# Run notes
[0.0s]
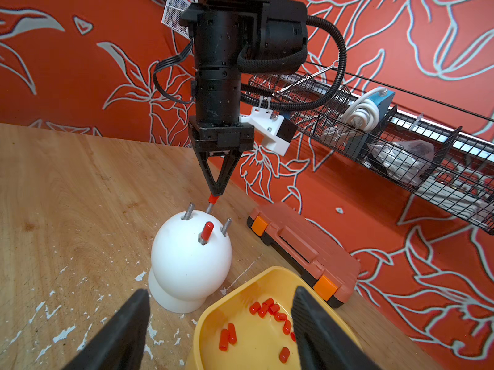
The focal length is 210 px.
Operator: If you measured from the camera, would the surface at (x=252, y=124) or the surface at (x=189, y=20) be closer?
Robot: The surface at (x=189, y=20).
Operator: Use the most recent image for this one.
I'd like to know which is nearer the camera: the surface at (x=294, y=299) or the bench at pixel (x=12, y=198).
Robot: The surface at (x=294, y=299).
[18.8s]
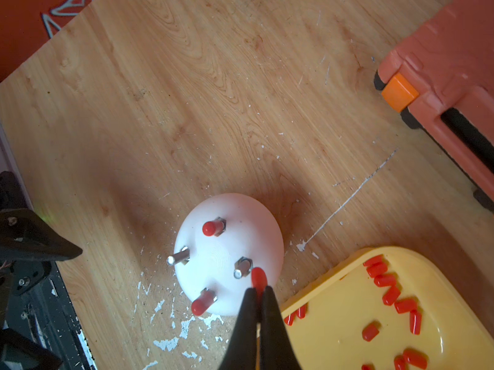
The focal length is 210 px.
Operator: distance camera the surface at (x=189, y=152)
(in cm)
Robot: 33.2 centimetres.
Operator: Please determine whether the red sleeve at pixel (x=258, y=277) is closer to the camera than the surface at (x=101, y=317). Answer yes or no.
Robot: Yes.
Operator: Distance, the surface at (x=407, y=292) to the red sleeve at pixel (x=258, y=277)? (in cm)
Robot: 24.9 centimetres.
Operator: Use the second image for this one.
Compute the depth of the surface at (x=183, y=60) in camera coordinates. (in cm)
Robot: 35.1 centimetres.
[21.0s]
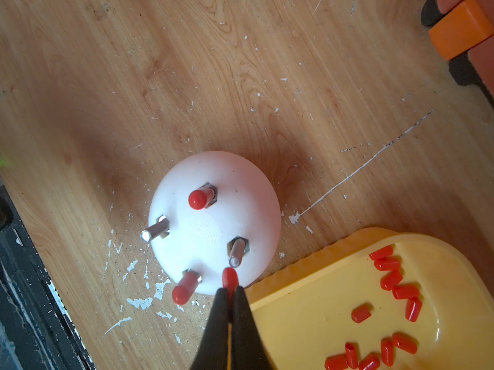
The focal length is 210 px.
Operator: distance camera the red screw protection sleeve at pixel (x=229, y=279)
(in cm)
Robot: 10.3 centimetres.
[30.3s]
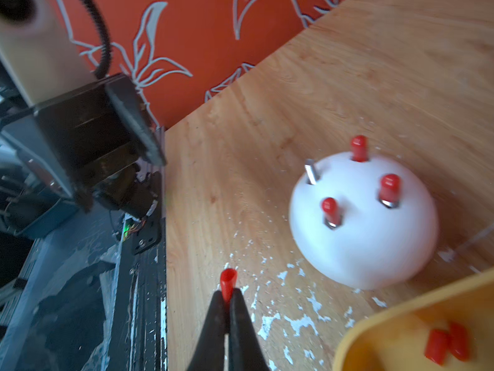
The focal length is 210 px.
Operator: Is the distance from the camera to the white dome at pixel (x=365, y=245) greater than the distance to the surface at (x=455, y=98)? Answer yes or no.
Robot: No.
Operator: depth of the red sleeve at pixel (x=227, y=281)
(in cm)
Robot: 9.3 centimetres.
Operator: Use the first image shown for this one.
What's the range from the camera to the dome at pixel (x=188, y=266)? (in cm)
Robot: 25.1 centimetres.
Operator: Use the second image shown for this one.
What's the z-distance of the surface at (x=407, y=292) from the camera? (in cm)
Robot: 24.3 centimetres.
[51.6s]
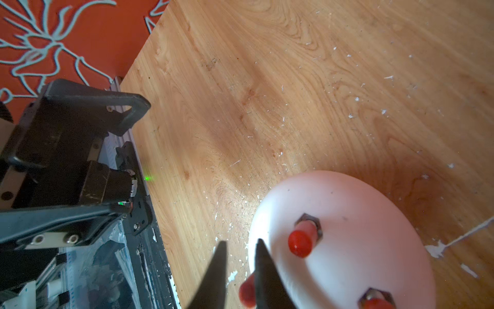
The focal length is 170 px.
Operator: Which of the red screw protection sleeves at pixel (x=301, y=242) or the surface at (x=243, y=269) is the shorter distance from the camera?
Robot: The red screw protection sleeves at pixel (x=301, y=242).
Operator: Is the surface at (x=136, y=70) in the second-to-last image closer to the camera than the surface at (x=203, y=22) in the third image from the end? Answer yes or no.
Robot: No.
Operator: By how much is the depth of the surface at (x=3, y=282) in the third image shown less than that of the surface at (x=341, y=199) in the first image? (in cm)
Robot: 37.9 centimetres.
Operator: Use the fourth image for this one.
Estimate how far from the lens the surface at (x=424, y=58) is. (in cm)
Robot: 36.0 centimetres.
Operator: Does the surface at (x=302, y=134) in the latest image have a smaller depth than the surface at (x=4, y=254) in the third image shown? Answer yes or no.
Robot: Yes.
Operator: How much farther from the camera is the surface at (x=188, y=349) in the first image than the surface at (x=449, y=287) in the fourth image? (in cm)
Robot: 9.7 centimetres.
